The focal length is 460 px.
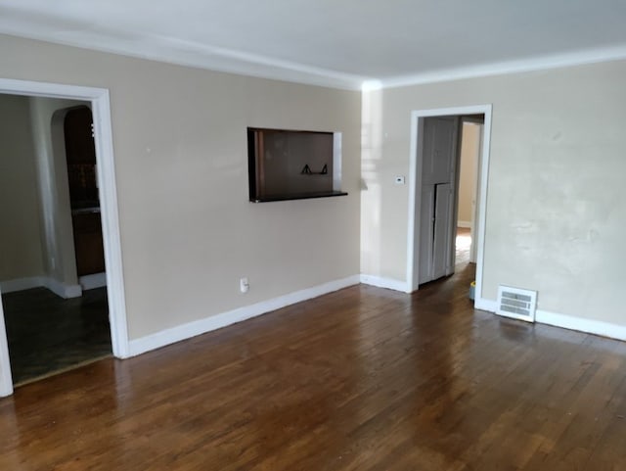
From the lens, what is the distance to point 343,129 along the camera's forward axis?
5.27 metres

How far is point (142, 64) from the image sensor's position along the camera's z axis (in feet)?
11.6

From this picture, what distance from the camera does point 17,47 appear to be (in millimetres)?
2920

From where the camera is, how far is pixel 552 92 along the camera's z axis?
410 centimetres

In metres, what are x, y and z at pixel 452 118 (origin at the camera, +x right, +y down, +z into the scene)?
(1.72, -1.44, 5.71)

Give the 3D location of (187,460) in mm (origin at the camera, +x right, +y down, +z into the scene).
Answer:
(-657, 1176, 2416)

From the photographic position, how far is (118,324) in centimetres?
360

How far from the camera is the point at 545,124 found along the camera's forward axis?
416cm

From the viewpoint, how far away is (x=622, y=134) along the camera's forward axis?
3.78 metres

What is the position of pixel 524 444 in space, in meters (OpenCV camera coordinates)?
(1.17, 1.15, 2.54)

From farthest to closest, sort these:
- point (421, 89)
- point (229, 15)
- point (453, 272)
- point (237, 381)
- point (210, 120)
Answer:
point (453, 272) > point (421, 89) > point (210, 120) > point (237, 381) > point (229, 15)

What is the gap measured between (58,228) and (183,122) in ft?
7.90

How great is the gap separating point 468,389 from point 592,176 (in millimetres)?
2209

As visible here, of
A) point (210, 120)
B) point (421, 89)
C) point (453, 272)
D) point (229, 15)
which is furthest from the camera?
point (453, 272)

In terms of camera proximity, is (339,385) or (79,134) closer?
(339,385)

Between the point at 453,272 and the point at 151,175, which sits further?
the point at 453,272

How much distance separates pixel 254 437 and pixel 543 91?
3.74 meters

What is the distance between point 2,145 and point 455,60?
4865 mm

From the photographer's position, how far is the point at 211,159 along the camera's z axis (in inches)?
159

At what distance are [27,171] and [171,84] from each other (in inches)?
109

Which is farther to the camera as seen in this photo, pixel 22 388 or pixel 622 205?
pixel 622 205

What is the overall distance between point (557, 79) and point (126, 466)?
4358mm

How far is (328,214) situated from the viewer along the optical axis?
5230 mm
